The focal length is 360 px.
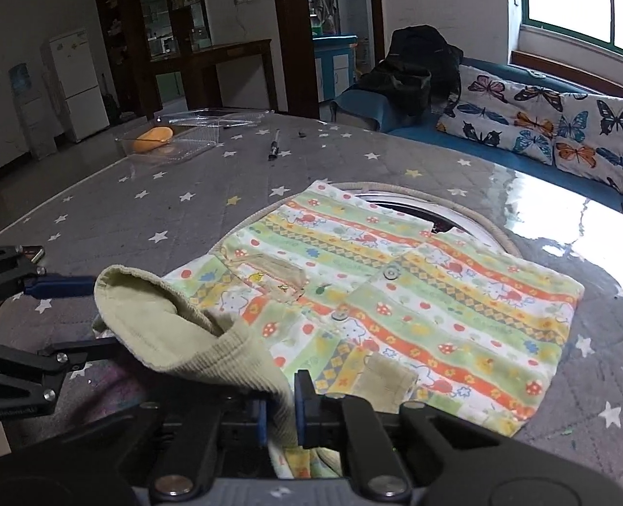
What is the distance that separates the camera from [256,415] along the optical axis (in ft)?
0.286

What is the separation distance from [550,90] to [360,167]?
1.592 metres

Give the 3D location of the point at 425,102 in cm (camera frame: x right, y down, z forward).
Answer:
(53.5, -70.6, 151.9)

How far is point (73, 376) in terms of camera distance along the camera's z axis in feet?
0.774

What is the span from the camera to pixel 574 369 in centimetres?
21.7

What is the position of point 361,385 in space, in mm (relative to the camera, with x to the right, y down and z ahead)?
(33, 84, 218)

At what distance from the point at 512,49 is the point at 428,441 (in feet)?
8.075

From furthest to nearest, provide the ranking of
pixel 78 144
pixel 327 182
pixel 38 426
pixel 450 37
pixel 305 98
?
1. pixel 78 144
2. pixel 305 98
3. pixel 450 37
4. pixel 327 182
5. pixel 38 426

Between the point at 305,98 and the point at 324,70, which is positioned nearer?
the point at 305,98

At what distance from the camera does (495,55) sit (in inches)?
64.94

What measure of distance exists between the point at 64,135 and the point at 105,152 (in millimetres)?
1548

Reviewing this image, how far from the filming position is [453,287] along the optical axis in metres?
0.304

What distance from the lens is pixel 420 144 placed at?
0.594 meters

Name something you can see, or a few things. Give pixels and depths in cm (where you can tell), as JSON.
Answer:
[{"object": "garment", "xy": [403, 295], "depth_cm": 29.8}, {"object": "sofa", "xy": [502, 154], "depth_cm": 144.3}, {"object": "clear plastic tray", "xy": [178, 143]}, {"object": "pen", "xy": [274, 144], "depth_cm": 58.8}, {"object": "table", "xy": [192, 197], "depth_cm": 47.3}]

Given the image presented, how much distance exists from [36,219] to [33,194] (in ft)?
9.915

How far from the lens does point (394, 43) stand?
5.629 feet

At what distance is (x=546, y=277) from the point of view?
0.292 meters

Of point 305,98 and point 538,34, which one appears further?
point 305,98
